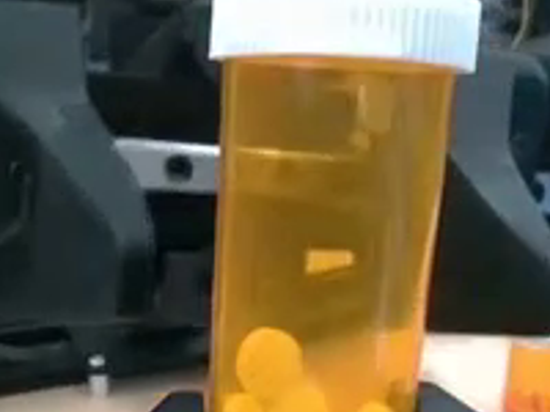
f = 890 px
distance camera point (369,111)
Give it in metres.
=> Maybe 0.087m.
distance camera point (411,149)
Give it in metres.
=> Maybe 0.090m.
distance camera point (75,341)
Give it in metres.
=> Maybe 0.603m.
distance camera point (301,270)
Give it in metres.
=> Maybe 0.090m.
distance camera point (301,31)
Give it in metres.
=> Maybe 0.087m.
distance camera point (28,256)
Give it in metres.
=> Maybe 0.129m.
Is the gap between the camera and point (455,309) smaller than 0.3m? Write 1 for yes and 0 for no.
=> 1
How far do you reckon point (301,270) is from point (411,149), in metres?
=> Straight line: 0.016m.
